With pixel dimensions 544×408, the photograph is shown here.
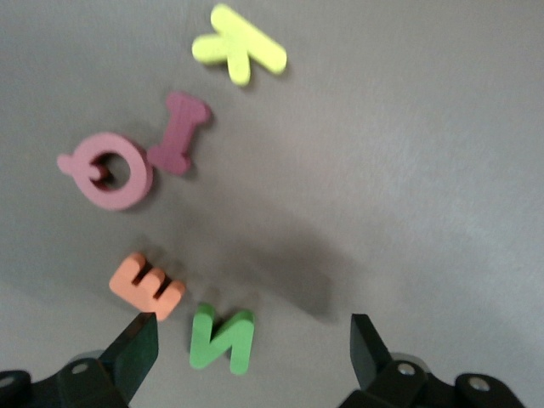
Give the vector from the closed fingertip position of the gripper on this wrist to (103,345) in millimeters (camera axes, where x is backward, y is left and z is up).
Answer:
(-6, 79, -10)

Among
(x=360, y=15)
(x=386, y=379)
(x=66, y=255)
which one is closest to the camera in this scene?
(x=386, y=379)

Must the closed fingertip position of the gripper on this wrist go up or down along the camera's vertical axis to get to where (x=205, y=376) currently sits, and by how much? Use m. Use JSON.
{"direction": "down", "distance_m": 0.028}

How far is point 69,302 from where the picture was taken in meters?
0.165

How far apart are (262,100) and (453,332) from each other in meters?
0.147

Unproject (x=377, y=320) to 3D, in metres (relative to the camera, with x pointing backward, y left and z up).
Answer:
(-0.164, -0.051, -0.056)

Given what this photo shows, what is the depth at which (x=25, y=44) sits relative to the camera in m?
0.136

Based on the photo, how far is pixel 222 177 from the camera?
0.484 feet

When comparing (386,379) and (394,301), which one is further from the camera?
(394,301)

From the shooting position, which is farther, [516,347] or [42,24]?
[516,347]

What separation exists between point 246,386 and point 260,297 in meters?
0.054

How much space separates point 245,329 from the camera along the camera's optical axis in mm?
156

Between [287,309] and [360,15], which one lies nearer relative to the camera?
[360,15]

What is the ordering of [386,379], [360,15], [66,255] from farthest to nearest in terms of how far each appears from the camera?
[66,255], [360,15], [386,379]

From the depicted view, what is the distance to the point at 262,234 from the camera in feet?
0.504

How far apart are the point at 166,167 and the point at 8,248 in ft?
0.305

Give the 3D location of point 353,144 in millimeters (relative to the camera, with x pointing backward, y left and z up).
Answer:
(-143, -34, 28)

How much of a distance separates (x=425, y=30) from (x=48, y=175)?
174 millimetres

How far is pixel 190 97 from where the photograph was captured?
0.435 feet

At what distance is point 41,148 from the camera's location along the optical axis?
5.75 inches

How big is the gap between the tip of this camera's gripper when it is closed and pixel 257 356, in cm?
1.6

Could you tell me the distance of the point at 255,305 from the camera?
0.163m

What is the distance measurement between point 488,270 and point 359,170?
0.264 feet

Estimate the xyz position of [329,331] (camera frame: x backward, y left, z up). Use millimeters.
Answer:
(-166, -28, -62)

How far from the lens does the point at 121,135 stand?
0.143 m

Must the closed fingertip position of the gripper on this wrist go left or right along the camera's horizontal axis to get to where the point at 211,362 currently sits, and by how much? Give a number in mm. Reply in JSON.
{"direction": "left", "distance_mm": 23}

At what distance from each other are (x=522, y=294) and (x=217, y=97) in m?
0.172
